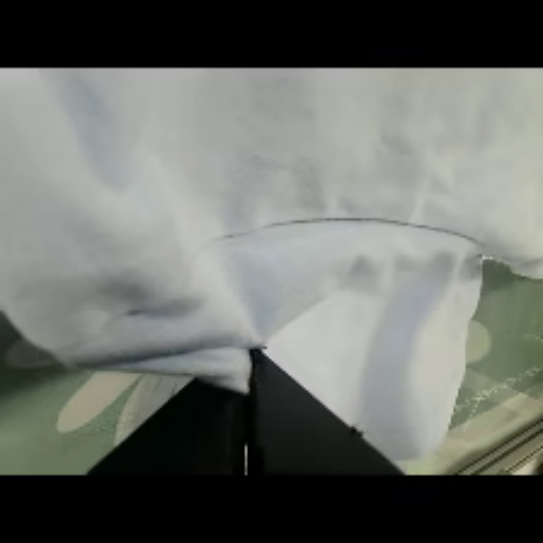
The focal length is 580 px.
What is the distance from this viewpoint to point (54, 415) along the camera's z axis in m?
0.156

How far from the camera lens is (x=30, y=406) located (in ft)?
0.491

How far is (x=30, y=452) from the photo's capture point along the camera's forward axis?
15.6 cm

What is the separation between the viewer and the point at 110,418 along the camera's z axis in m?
0.169

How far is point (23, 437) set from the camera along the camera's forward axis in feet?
0.501

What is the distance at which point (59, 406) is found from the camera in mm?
156

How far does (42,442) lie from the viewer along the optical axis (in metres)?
0.157

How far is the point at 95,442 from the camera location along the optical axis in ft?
0.559

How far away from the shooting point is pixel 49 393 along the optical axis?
15.2 centimetres
